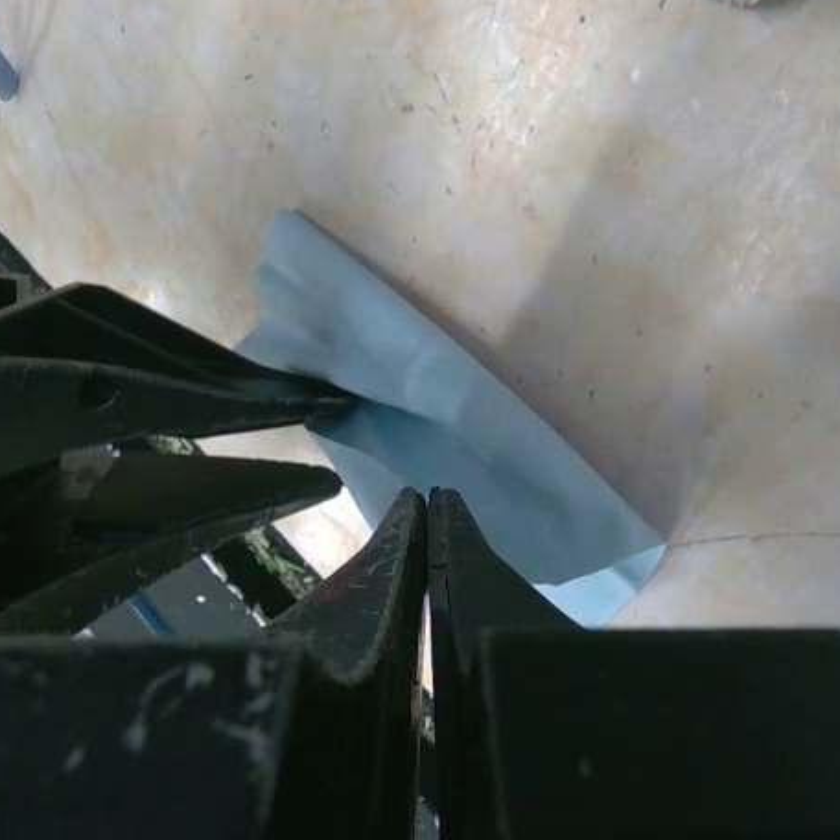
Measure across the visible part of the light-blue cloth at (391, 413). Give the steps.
Real size ≈ 13.2 cm
Edge pixels: (258, 296), (615, 610)
Size in pixels = √((615 - 258)² + (610 - 296)²) = 475 px
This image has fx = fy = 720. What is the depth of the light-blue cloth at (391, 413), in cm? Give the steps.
Distance from the camera = focal length × real size / size in pixels = 720 × 13.2 / 475 = 20.0 cm
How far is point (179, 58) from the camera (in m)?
0.22
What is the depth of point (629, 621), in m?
0.18
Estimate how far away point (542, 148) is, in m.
0.16
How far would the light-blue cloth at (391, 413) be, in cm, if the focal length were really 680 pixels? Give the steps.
Distance from the camera = focal length × real size / size in pixels = 680 × 13.2 / 475 = 18.9 cm
